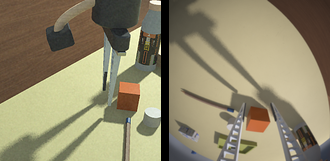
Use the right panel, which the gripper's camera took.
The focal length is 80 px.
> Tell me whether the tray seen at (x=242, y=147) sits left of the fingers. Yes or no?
yes
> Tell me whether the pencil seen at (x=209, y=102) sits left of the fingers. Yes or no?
yes
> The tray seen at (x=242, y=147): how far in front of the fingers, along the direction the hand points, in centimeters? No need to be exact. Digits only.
2
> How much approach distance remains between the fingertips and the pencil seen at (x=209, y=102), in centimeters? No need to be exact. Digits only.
1
